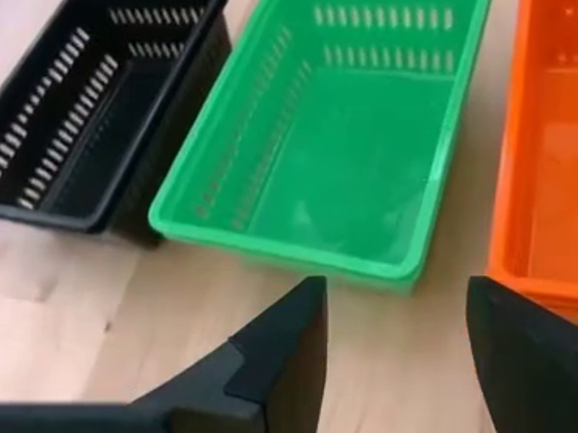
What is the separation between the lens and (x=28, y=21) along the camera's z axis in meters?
0.45

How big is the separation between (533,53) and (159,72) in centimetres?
24.5

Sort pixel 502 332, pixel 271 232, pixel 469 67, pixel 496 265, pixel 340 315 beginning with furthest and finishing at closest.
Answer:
1. pixel 271 232
2. pixel 340 315
3. pixel 469 67
4. pixel 496 265
5. pixel 502 332

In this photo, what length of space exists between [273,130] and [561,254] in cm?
16.3

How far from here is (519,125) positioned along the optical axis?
0.569ft

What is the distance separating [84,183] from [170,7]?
0.12 m

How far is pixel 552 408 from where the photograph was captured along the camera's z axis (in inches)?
2.56

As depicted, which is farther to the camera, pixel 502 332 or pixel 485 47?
pixel 485 47

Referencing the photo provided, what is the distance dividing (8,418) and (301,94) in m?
0.28

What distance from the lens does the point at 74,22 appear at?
333mm

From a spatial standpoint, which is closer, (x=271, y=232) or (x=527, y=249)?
(x=527, y=249)

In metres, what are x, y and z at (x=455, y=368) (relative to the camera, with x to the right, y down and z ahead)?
(0.073, 0.066, 0.212)

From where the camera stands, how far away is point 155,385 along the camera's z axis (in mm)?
254

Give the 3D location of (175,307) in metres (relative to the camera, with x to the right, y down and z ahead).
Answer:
(-0.058, 0.047, 0.271)

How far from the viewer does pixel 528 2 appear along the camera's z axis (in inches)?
7.72

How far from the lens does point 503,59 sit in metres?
0.28

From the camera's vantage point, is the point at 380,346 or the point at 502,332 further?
the point at 380,346

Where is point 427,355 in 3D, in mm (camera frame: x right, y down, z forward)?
(62, 62, 218)

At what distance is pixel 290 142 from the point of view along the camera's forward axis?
0.961ft

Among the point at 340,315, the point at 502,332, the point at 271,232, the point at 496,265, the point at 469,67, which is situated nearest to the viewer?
the point at 502,332

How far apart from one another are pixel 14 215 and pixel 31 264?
0.07 metres

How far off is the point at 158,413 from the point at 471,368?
0.20 m

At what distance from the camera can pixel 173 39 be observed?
332mm
